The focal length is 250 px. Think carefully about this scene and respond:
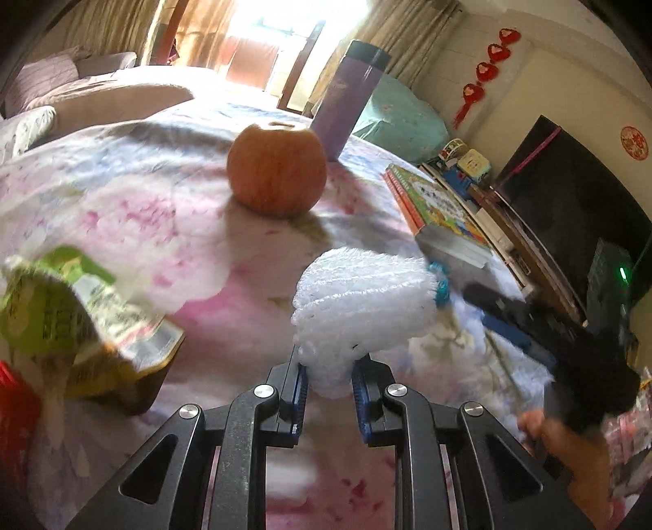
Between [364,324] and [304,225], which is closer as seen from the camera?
[364,324]

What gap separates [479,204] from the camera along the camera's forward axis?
1.405 metres

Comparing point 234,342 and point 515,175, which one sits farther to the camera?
point 515,175

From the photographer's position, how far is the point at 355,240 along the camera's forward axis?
0.789ft

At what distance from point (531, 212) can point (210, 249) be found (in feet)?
5.581

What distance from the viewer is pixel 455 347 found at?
202 millimetres

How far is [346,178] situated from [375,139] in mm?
1448

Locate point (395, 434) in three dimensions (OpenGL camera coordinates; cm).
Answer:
(1.9, -4.5, -6.3)

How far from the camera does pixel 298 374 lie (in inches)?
3.40

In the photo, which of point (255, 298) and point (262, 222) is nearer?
point (255, 298)

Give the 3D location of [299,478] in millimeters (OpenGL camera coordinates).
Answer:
(-14, -94, -93)

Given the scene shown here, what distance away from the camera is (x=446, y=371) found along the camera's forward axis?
0.583ft

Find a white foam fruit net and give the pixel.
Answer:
(362, 298)

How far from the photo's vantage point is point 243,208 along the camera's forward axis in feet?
0.668

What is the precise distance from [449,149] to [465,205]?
0.525 meters

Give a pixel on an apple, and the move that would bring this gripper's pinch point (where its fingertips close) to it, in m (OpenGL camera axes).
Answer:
[276,171], offset (-0.038, 0.114, -0.041)

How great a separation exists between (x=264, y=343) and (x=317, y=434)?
0.188 ft

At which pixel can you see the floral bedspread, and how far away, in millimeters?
[162,228], 153 millimeters

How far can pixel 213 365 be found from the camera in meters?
0.113

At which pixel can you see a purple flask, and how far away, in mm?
[350, 102], 283 mm

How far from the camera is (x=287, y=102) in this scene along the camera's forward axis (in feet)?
6.610
